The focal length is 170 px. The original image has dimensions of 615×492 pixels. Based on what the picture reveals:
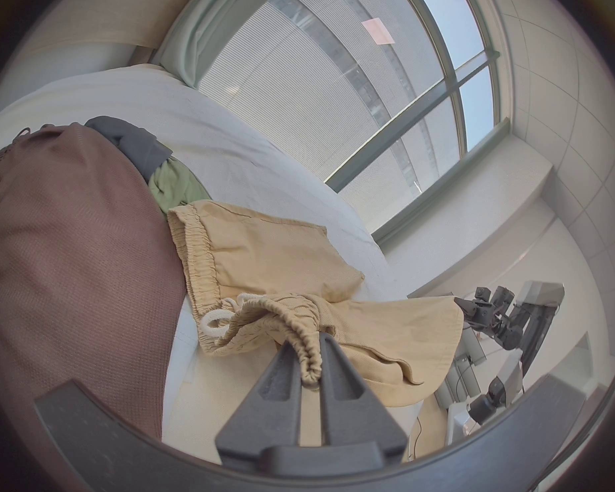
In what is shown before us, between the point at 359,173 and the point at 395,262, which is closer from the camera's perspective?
the point at 359,173

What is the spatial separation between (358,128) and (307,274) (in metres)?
1.44

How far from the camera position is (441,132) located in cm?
130.3

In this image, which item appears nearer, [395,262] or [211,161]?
[211,161]

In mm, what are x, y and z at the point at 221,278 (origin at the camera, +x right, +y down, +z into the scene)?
(-94, 36, 175)

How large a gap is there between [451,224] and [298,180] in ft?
6.33

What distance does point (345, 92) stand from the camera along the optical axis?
0.98 m

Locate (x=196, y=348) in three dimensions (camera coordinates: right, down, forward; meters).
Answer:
(-0.109, 0.101, 0.135)

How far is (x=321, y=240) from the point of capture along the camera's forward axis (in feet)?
1.69

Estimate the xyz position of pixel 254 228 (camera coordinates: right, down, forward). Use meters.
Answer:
(-0.094, -0.031, 0.300)

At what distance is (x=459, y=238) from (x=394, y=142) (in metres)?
1.31

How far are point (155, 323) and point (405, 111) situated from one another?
188.2 cm

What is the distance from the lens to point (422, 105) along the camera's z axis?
1037 millimetres

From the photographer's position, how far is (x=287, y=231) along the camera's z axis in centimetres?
39.5

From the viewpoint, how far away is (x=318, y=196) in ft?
2.94

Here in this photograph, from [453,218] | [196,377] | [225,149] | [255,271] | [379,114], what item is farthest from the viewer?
[453,218]

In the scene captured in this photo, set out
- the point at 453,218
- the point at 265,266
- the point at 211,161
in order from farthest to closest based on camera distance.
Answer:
1. the point at 453,218
2. the point at 211,161
3. the point at 265,266

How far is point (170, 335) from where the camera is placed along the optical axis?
4.55 inches

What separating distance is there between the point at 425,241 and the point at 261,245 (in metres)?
2.15

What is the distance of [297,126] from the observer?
1.11 metres

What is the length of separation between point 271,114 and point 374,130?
889 millimetres

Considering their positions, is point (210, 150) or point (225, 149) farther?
point (225, 149)

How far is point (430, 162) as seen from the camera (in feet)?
5.15
